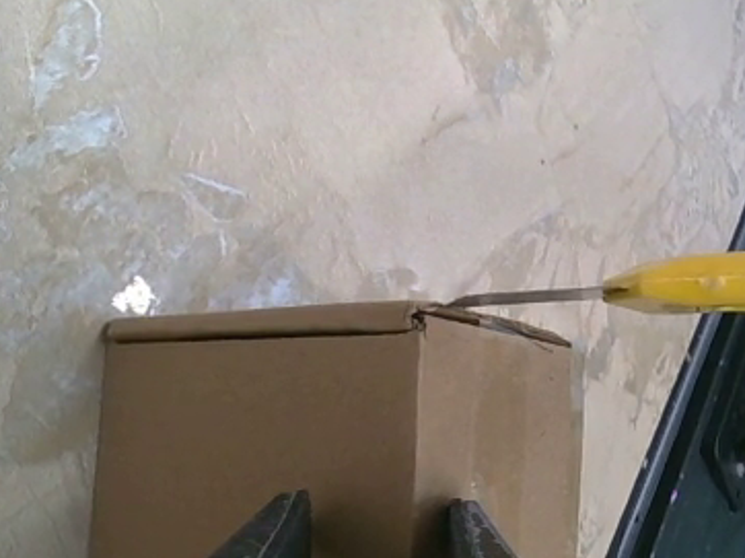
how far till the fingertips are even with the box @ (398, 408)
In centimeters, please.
1 centimeter
